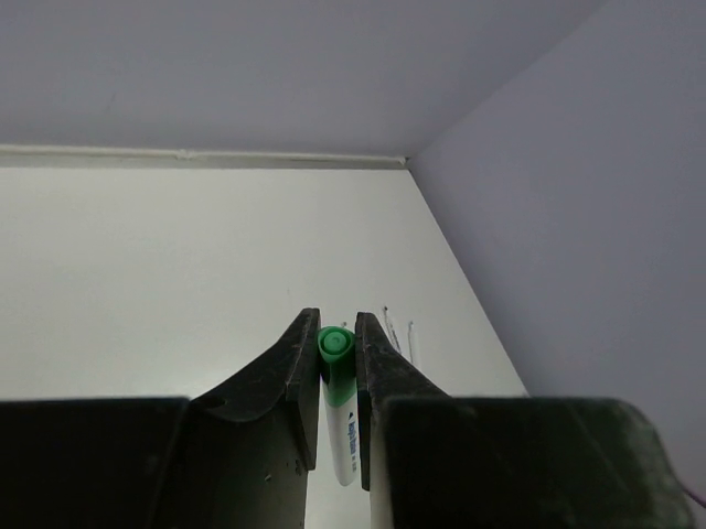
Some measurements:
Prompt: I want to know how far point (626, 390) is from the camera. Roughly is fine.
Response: 0.79 m

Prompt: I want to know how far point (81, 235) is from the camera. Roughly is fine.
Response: 0.42 m

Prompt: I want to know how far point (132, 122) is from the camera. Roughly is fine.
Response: 0.47 m

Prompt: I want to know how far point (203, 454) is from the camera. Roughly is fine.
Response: 0.04 m

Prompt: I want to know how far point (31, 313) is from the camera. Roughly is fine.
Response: 0.37 m

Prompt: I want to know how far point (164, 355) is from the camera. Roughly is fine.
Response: 0.43 m

